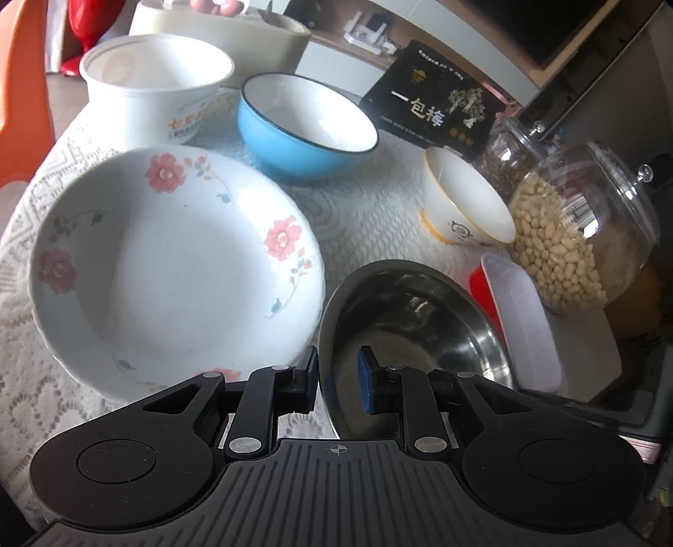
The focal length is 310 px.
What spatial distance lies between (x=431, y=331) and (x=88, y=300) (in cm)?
23.8

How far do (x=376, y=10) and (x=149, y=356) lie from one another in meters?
2.05

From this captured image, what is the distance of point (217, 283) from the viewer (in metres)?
0.20

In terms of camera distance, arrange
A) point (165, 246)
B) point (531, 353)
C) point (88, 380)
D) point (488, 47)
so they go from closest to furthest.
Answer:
point (88, 380) < point (165, 246) < point (531, 353) < point (488, 47)

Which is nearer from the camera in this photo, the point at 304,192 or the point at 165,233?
the point at 165,233

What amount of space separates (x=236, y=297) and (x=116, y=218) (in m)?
0.10

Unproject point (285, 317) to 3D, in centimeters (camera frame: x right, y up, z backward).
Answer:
(-3.4, -2.6, -20.3)

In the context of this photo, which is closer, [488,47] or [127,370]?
[127,370]

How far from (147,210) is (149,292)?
64 millimetres

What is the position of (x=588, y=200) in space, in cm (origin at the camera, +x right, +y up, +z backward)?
(38.5, 11.9, -35.9)

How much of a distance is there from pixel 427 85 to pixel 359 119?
22.7 cm

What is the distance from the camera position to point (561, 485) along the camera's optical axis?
3.9 cm

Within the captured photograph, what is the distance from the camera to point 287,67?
1.148ft

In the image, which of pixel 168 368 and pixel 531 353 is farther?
pixel 531 353

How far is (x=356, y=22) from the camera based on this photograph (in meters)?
1.42

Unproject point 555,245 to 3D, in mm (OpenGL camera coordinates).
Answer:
(311, 46, -372)

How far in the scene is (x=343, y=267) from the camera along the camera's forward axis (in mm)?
273

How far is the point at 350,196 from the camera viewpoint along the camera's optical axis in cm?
33.4

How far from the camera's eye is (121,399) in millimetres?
119

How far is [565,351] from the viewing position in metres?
0.41

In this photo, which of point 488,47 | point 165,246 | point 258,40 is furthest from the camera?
point 488,47

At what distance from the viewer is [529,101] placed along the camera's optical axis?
1705 mm

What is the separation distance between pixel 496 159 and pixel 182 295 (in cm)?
58.1
